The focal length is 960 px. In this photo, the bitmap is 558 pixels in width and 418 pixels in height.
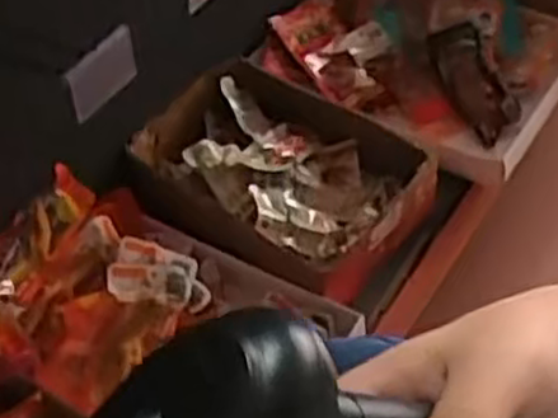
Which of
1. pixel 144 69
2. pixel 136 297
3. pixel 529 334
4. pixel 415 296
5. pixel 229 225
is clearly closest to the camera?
pixel 529 334

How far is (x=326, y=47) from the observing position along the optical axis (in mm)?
1201

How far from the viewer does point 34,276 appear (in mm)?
938

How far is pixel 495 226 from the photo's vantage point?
1281mm

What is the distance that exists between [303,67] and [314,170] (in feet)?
0.546

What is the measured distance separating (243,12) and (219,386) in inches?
43.45

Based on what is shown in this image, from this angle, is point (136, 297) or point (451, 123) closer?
point (136, 297)

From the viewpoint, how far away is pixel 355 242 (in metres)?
0.989

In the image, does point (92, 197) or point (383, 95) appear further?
point (383, 95)

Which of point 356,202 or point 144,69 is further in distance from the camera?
point 144,69

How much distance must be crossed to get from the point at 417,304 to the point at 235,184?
0.282 m

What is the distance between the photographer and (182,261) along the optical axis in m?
0.930

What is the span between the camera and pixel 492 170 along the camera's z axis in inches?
43.10

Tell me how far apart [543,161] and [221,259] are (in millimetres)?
550

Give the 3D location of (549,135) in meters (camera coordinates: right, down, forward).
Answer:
(0.372, -0.101, 1.316)

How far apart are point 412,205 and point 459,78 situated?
9.58 inches

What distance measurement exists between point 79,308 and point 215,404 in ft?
2.416

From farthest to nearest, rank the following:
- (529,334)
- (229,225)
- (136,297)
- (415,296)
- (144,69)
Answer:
(144,69)
(415,296)
(229,225)
(136,297)
(529,334)

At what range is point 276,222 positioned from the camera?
1.009 meters

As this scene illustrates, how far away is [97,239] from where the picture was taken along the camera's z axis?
0.989 m

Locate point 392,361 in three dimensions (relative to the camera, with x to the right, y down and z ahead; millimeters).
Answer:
(33, 44, 278)

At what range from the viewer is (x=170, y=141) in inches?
44.38

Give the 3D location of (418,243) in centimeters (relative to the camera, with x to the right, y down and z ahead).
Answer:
(16.0, 3.9, 109.4)
